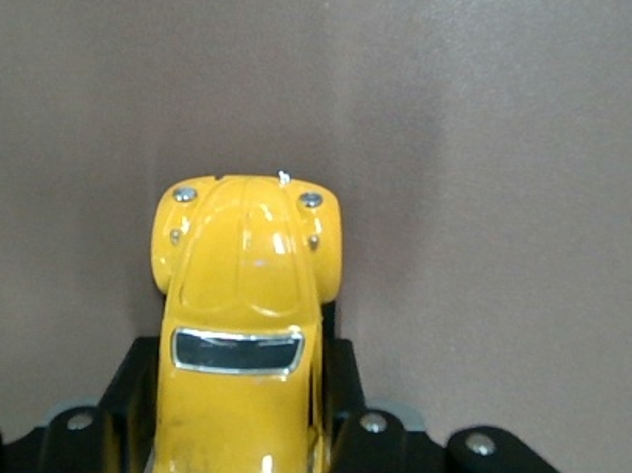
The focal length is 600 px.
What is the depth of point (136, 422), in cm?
12.7
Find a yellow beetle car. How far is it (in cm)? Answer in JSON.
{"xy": [245, 248], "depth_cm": 13.3}
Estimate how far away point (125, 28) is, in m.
0.155
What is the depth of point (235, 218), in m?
0.135
